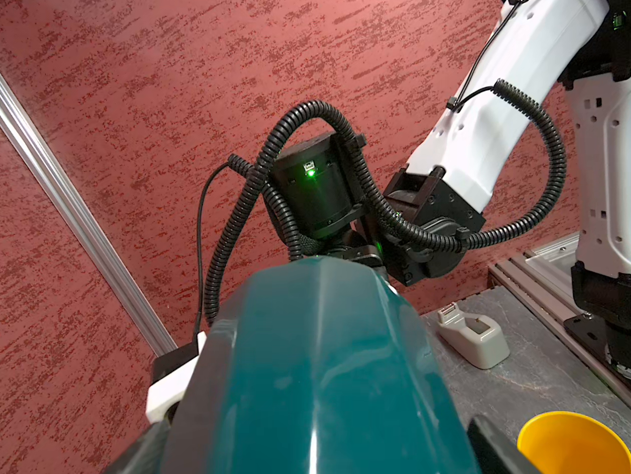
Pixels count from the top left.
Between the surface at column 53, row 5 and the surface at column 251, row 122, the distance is 37 cm.
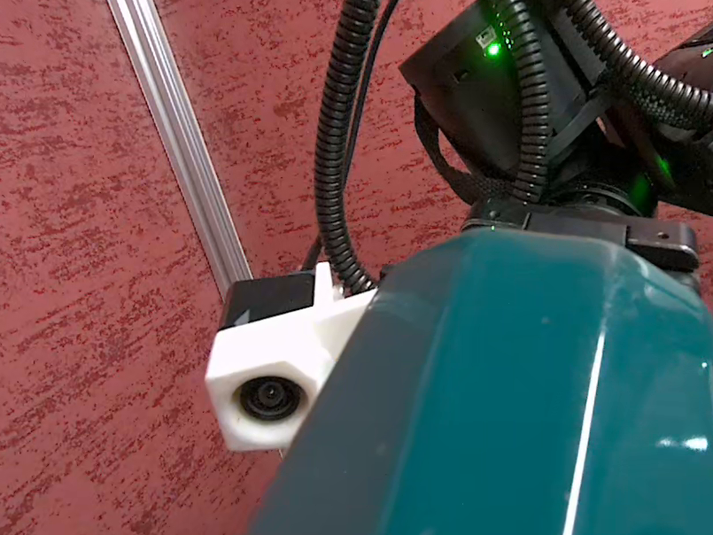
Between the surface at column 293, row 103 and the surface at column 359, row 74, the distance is 60 cm.
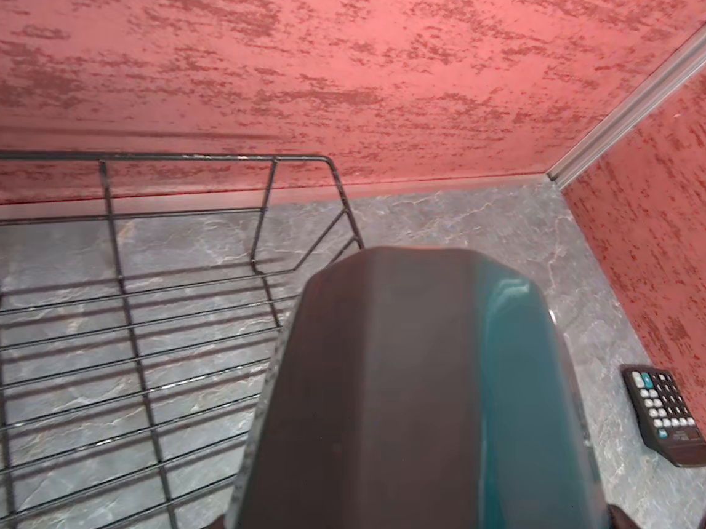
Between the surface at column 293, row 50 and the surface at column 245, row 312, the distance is 22 cm.
